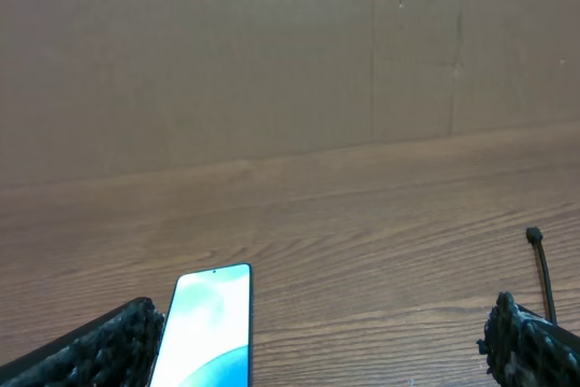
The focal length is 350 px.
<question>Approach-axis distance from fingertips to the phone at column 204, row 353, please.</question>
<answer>Around 12.2 cm</answer>
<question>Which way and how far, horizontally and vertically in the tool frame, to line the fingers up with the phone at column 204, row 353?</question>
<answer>9.8 cm left / 16.4 cm down</answer>
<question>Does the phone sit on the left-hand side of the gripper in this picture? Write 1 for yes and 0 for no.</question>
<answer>1</answer>
